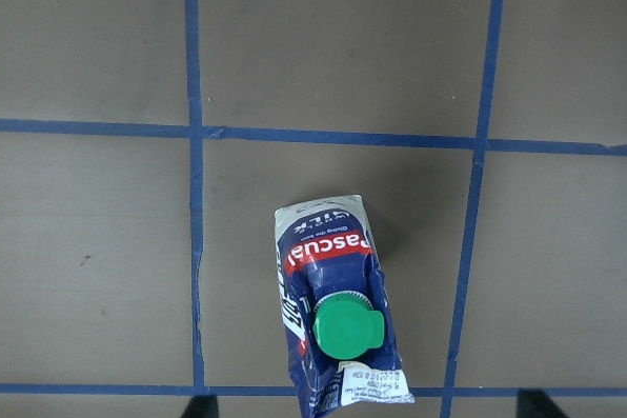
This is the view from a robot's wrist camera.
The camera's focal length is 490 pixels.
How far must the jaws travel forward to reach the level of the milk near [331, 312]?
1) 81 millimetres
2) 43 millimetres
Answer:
1)
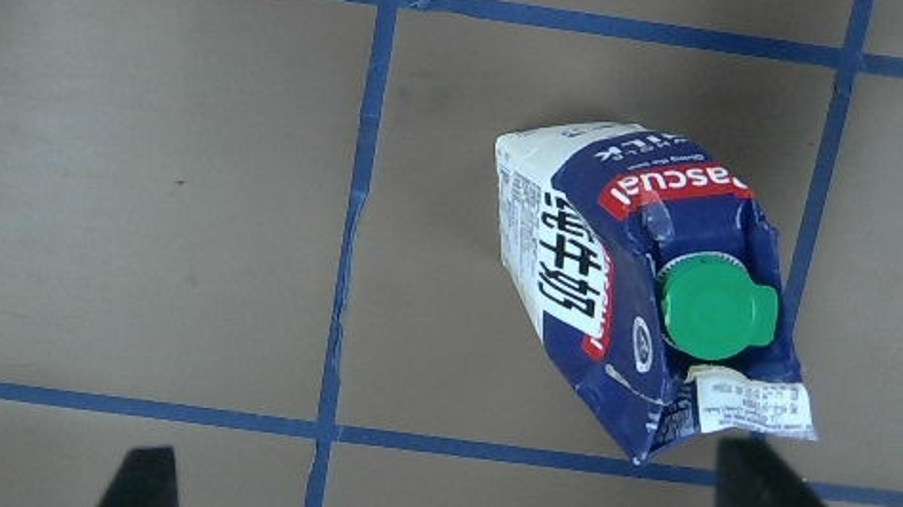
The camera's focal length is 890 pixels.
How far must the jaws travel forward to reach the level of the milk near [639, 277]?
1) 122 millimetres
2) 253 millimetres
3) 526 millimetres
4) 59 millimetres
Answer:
1)
